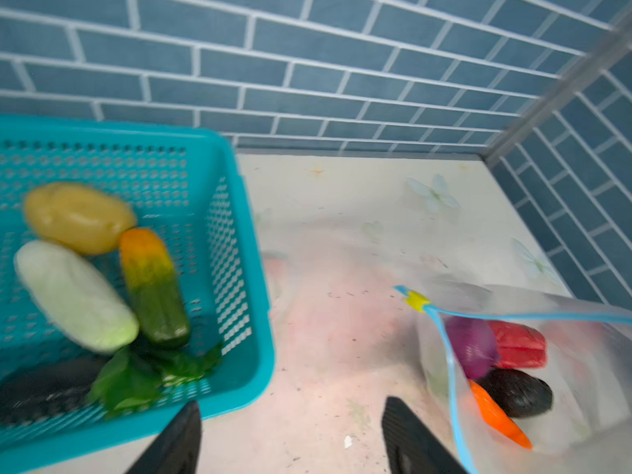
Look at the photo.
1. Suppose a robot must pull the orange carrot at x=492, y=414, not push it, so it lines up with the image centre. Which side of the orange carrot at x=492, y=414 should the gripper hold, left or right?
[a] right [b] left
b
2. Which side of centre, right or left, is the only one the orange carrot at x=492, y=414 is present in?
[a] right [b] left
a
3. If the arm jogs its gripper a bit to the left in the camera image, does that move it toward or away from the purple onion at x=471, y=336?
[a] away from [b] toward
a
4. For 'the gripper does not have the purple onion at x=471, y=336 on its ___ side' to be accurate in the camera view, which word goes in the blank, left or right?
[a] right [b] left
b
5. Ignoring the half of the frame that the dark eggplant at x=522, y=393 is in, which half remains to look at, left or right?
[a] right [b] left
b
